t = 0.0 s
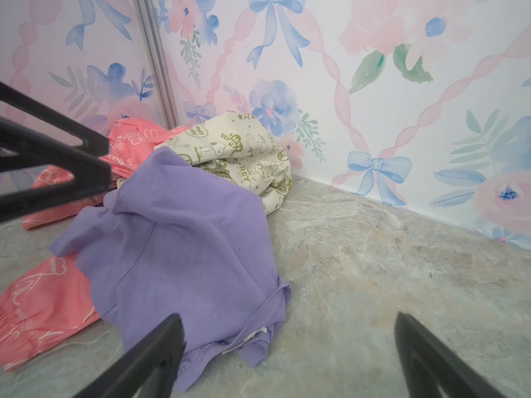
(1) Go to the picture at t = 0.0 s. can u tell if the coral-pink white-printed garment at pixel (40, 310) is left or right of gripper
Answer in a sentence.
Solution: Aligning the TCP with the coral-pink white-printed garment at pixel (40, 310) requires a shift to the left.
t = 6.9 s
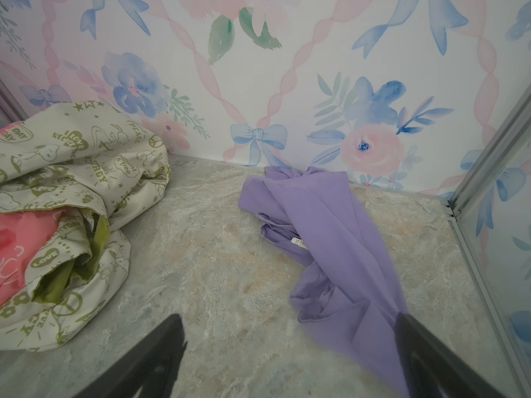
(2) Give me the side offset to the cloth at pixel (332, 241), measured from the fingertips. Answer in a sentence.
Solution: The TCP must translate sideways to align with the cloth at pixel (332, 241), by 7.2cm right.
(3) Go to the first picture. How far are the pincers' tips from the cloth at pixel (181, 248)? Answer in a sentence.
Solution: The Euclidean distance from the gripper fingertips to the cloth at pixel (181, 248) is 23.5cm.
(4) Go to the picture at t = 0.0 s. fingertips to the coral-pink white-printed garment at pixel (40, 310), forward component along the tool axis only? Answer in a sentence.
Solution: Ignoring sideways offset, the coral-pink white-printed garment at pixel (40, 310) is ahead of the fingertips along the tool axis by 13.1cm.
